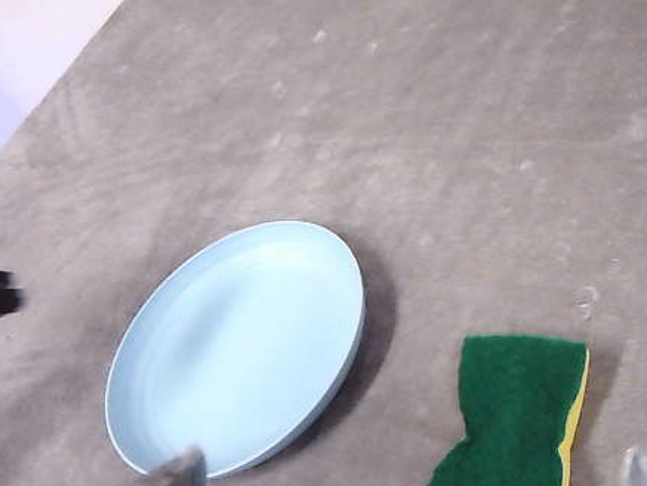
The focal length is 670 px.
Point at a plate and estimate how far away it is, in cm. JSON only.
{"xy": [240, 347], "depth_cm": 47.4}
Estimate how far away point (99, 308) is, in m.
0.572
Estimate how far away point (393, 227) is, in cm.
48.5
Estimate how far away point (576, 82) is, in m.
0.488
